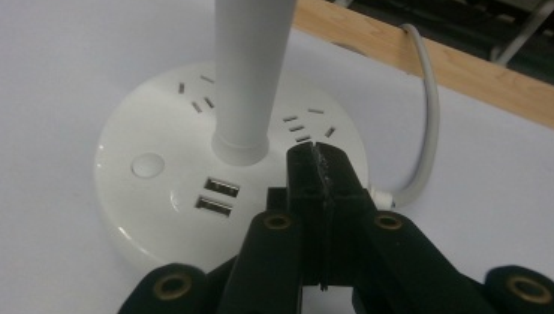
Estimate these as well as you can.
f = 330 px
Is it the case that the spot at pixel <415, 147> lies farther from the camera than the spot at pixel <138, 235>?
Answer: Yep
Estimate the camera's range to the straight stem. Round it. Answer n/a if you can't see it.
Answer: 0.10 m
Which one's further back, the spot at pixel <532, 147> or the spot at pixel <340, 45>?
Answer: The spot at pixel <340, 45>
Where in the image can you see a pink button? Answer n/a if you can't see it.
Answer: n/a
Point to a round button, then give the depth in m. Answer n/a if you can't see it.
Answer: <148, 163>, 0.13 m
